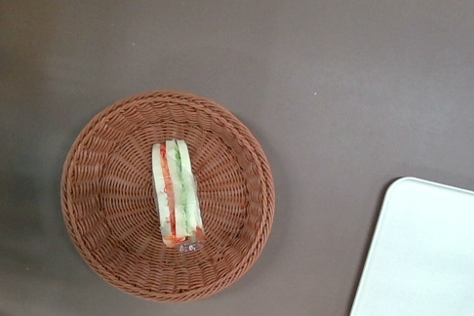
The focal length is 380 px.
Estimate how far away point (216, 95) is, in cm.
54.5
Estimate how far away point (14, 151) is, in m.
0.557
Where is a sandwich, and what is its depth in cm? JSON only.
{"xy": [177, 194], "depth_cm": 47.8}
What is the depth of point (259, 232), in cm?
52.4
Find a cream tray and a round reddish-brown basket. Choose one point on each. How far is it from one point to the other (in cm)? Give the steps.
Cream tray: pixel (465, 274), depth ≈ 59.9 cm
Round reddish-brown basket: pixel (105, 224), depth ≈ 56.3 cm
Difference across the image ≈ 56.4 cm
Depth difference = 59.9 − 56.3 = 3.6 cm
Straight-line distance = √(difference across the image² + depth difference²) = √(56.4² + 3.6²) = 56.5 cm
